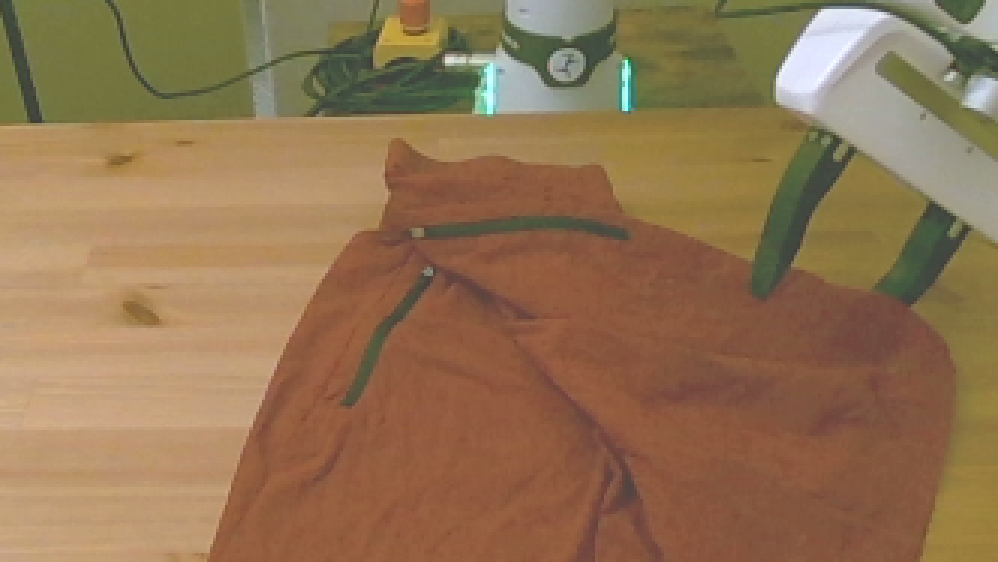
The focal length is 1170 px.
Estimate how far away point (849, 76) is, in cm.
63.8
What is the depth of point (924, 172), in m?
0.67
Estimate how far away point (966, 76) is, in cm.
65.4
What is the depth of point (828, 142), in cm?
65.7
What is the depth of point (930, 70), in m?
0.66
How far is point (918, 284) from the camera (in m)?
0.71
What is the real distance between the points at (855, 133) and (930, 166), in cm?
5.9
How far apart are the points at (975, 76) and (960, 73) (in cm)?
0.8
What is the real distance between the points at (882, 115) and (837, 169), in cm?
3.8
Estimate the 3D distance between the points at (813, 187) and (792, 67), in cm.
6.9
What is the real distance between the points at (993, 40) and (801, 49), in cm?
9.9
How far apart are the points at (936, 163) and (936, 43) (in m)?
0.08
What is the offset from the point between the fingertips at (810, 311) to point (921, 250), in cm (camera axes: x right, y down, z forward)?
6.7, -3.6, 0.1
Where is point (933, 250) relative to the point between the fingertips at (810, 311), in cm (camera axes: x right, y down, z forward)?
7.4, -3.6, 0.1
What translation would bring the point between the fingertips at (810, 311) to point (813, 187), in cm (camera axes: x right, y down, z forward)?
-1.3, -7.3, -3.9
